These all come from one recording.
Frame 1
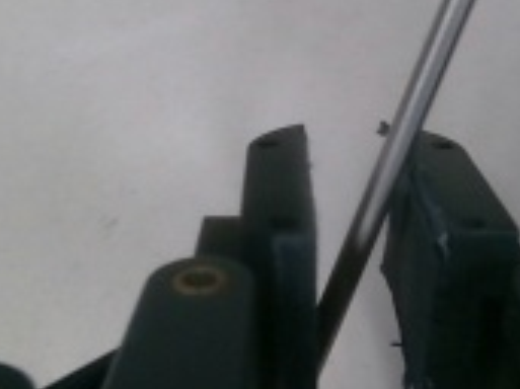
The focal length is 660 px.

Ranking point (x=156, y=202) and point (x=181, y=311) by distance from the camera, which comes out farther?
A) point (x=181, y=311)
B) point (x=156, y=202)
B)
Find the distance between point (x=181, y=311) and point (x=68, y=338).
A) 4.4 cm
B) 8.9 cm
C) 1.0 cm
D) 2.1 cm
B)
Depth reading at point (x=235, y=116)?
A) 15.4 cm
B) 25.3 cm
A)
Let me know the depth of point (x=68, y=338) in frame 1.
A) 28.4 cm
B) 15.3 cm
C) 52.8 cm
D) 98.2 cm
B)
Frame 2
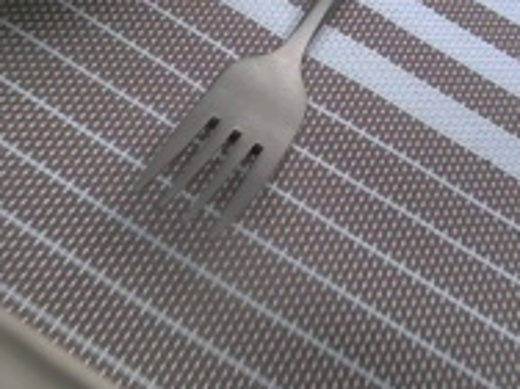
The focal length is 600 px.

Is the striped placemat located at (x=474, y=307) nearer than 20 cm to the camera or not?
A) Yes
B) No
A)
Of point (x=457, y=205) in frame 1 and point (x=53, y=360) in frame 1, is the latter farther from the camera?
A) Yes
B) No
A)
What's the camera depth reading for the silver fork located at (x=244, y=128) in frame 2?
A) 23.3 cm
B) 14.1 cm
B)
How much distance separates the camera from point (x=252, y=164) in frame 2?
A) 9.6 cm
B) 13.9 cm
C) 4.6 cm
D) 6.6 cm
B)
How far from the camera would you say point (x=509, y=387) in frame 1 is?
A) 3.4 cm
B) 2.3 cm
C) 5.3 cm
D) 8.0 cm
D)
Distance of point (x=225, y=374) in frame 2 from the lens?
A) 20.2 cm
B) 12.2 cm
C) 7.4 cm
B)
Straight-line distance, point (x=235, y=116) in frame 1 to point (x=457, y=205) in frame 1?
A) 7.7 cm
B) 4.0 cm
A)
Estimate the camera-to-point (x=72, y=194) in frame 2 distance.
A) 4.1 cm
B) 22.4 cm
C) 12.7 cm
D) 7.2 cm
C)
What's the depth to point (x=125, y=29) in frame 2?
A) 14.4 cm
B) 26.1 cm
A)
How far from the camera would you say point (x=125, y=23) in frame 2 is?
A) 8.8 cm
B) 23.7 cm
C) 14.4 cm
C)
